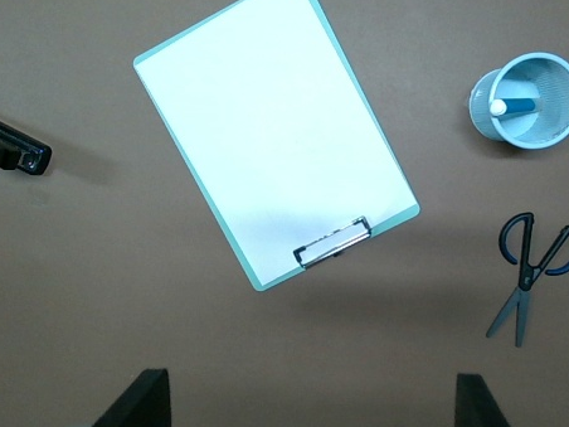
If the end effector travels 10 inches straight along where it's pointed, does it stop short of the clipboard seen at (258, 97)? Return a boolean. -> true
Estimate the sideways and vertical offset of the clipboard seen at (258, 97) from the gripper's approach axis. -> It's 8.9 centimetres left and 13.9 centimetres up in the gripper's frame.
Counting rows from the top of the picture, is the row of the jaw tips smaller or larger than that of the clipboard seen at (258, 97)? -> The row number is larger for the jaw tips.
